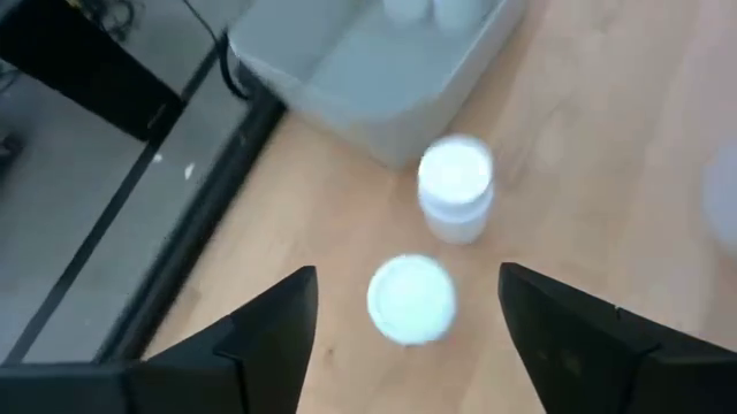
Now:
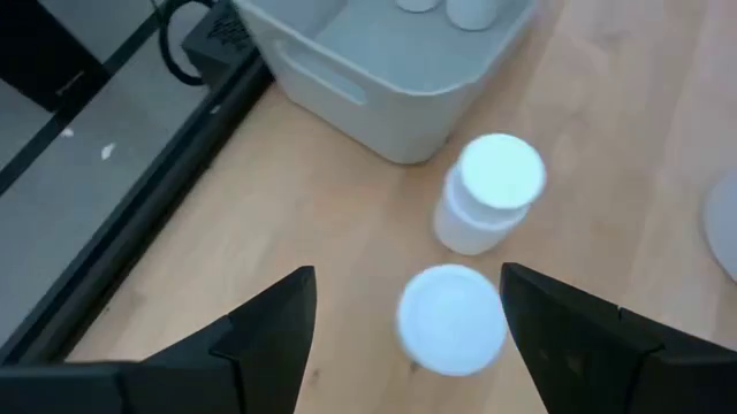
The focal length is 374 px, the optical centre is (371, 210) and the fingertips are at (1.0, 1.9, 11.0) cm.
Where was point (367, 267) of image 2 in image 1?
[371, 261]
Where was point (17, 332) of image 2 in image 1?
[115, 326]
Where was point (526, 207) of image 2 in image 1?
[482, 202]
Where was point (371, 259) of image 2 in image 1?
[374, 254]
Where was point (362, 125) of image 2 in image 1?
[354, 141]
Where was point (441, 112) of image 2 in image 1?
[415, 122]
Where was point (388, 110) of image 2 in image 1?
[369, 130]
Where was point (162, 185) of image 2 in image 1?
[210, 199]
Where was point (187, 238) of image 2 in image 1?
[229, 243]
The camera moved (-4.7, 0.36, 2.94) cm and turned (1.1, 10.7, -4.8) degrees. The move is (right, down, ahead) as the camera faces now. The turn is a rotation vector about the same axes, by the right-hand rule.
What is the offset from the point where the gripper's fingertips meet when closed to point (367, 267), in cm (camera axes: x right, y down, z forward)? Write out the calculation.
Match in image 1: (371, 261)
Lens distortion: small
Without the rotation = (371, 261) rotated by (-1.1, -10.7, 4.8) degrees = (296, 266)
Parallax in x = 296 - 367 = -71 px
Pixels from centre = 296 - 371 = -75 px
Depth = (focal length * move right - pixels from centre * move ahead) / parallax = (374 * (-4.7) - (-75) * 2.94) / (-71) = (-1757.8 - (-220.5)) / (-71) = -1537.3 / (-71) = 21.7 cm
Right of the camera = (x - centre x) * depth / focal length = (367 - 371) * 21.7 / 374 = -0.2 cm
Down from the camera = (y - centre y) * depth / focal length = (267 - 210) * 21.7 / 374 = 3.3 cm
From the fingertips = (right, down, depth) - fingertips = (-0.2, 3.3, 21.7) - (1.0, 1.9, 11.0) = (-1.2, 1.4, 10.7) cm
Is that point where the fingertips would close? no
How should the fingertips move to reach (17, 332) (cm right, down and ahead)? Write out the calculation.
Match in image 1: (115, 326)
Lens distortion: small, but the parallax is too slight for a reliable depth
Depth by eye ≈ 19.0 cm
Right of the camera ≈ -18.2 cm
Down from the camera ≈ 6.3 cm
From the fingertips = (right, down, depth) - fingertips = (-18.2, 6.3, 19.0) - (1.0, 1.9, 11.0) = (-19.2, 4.4, 8.0) cm
Is that point where the fingertips would close? no
